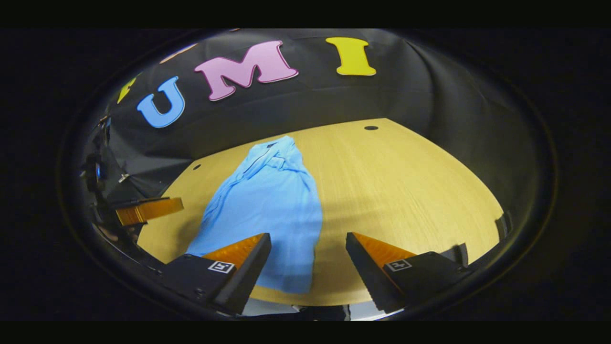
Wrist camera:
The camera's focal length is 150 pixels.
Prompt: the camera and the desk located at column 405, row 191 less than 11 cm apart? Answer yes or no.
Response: No.

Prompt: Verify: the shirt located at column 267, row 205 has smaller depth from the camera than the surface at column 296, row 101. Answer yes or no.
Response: Yes.

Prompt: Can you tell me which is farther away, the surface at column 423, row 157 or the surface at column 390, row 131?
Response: The surface at column 390, row 131.

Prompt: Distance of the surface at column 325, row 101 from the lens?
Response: 53.3 cm.

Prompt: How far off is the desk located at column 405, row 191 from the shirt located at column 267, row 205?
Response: 28.3 cm.

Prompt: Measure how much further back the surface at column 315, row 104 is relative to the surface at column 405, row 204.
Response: 34.2 cm.

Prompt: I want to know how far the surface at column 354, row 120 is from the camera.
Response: 62.6 cm.

